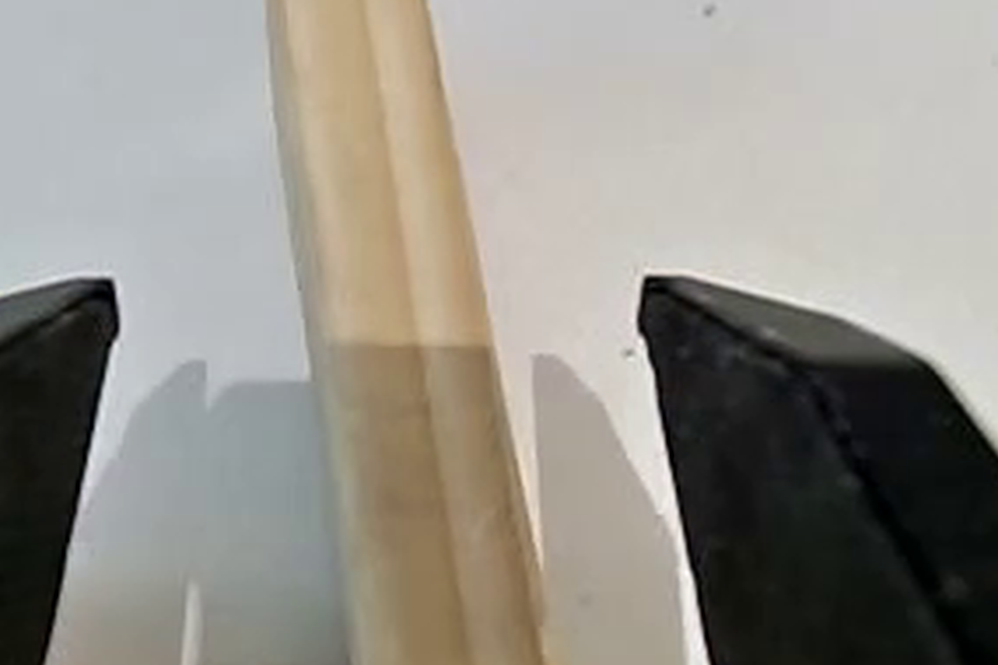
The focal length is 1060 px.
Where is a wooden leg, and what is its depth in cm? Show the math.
Position in the image: (400, 218)
Opposite edges: (334, 499), (517, 469)
Apparent size = √((517 − 334)² + (499 − 469)²) = 185 px
True size ≈ 1.8 cm
Distance = focal length × true size ÷ apparent size = 1060 × 1.8 ÷ 185 = 10.3 cm
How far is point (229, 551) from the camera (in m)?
0.142
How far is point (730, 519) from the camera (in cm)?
8.3
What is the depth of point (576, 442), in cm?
14.1
